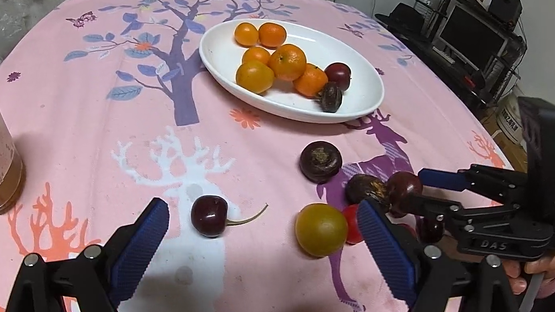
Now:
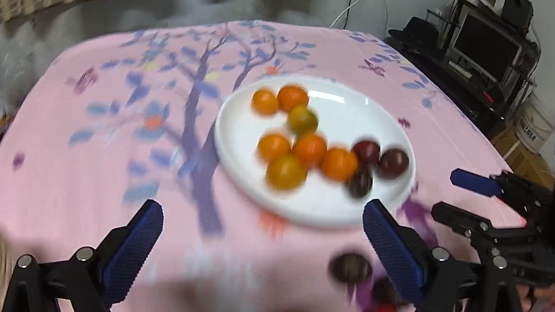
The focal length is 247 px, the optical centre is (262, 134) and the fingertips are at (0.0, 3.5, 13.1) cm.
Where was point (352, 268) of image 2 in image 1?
[319, 155]
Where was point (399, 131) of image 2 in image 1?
[371, 68]
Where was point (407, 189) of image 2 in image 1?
[375, 106]
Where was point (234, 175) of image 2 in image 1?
[213, 75]
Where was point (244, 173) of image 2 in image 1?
[222, 75]
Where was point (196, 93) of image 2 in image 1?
[185, 27]
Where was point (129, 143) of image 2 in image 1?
[119, 59]
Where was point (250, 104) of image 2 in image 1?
[233, 35]
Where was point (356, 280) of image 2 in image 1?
[325, 172]
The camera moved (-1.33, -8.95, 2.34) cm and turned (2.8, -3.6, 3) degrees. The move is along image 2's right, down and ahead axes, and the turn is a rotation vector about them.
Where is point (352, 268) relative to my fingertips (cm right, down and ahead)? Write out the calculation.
In image 1: (319, 155)
Lens distortion: too large to triangulate
Depth ≈ 17.8 cm
Right of the camera ≈ 7.7 cm
Down from the camera ≈ 11.4 cm
Offset = (right, down, depth) - fingertips = (7.7, 11.4, 17.8) - (0.0, 3.5, 13.1) = (7.7, 7.9, 4.7) cm
Is that point where the fingertips would close? no
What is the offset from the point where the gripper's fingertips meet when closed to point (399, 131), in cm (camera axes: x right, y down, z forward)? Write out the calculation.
In image 1: (371, 68)
Lens distortion: too large to triangulate
Depth ≈ 31.2 cm
Right of the camera ≈ 19.5 cm
Down from the camera ≈ -0.4 cm
Offset = (right, down, depth) - fingertips = (19.5, -0.4, 31.2) - (0.0, 3.5, 13.1) = (19.5, -3.9, 18.1) cm
Is that point where the fingertips would close? no
